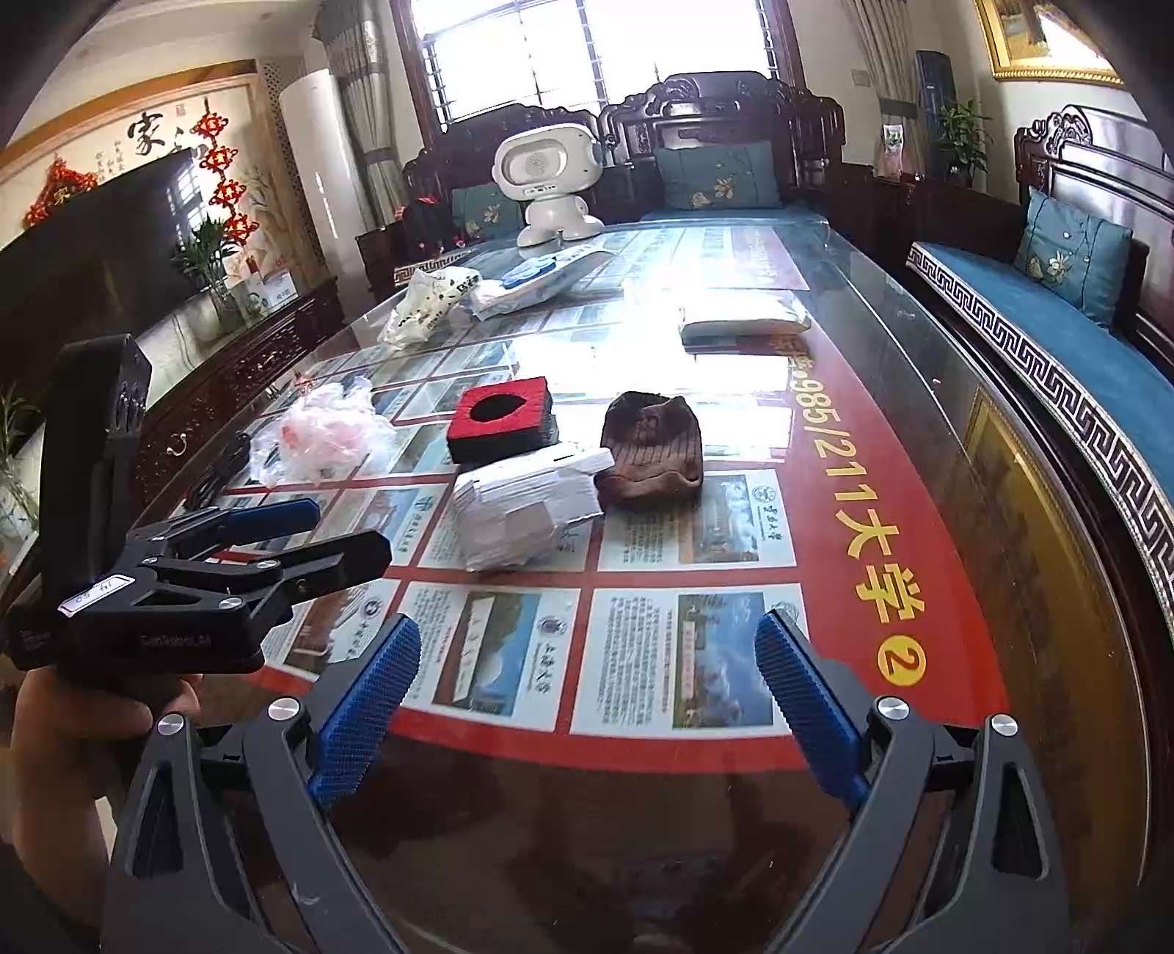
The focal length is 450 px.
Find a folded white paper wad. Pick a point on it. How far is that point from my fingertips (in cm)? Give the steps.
Where the fingertips would meet: pixel (588, 616), depth ~ 12.9 cm
Folded white paper wad: pixel (524, 508), depth ~ 23.1 cm
Forward = object depth - fingertip depth = 23.1 - 12.9 = 10.2 cm
Right of the fingertips ~ -3.2 cm
Down from the fingertips ~ -2.9 cm
Total distance = sqrt(forward**2 + right**2 + down**2) = sqrt(10.2**2 + (-3.2)**2 + (-2.9)**2) = 11.1 cm
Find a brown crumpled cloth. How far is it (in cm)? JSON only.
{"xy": [649, 446], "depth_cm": 26.7}
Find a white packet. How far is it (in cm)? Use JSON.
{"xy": [742, 318], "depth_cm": 37.5}
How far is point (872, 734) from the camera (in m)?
0.06
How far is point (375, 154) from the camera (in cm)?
180.1
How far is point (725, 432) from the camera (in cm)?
28.3
